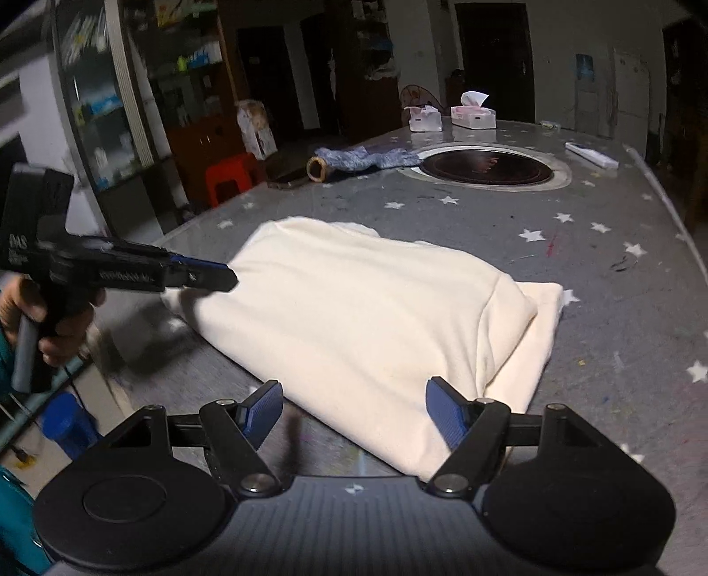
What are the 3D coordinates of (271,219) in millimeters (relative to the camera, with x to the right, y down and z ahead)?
(-107, -114, 410)

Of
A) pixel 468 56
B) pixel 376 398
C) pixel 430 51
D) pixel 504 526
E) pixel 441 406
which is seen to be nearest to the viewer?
pixel 504 526

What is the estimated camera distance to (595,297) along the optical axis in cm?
20.8

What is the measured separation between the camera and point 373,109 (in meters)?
3.448

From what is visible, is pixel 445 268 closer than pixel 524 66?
Yes

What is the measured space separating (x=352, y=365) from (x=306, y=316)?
54 mm

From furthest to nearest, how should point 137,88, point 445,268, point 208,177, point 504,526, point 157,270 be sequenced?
point 208,177 > point 137,88 > point 445,268 > point 157,270 > point 504,526

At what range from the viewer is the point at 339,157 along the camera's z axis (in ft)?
1.671

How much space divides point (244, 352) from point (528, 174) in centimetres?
48.9

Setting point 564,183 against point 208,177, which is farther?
point 208,177

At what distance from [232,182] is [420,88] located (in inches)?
117.85

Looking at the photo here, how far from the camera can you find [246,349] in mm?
195

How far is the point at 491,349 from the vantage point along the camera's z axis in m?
0.170

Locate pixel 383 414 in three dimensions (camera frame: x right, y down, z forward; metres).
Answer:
(0.013, 0.047, 0.139)

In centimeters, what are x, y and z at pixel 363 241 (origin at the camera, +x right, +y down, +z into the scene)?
(0.8, -5.2, 26.0)

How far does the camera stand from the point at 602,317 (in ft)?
0.626

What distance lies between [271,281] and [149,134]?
173.4 centimetres

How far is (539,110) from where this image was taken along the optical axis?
3393 mm

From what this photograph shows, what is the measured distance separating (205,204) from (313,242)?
1.954 m

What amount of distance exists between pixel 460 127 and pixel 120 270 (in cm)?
88.1

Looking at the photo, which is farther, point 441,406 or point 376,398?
point 376,398

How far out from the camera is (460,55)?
3445 mm

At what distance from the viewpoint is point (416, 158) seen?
54.1 centimetres
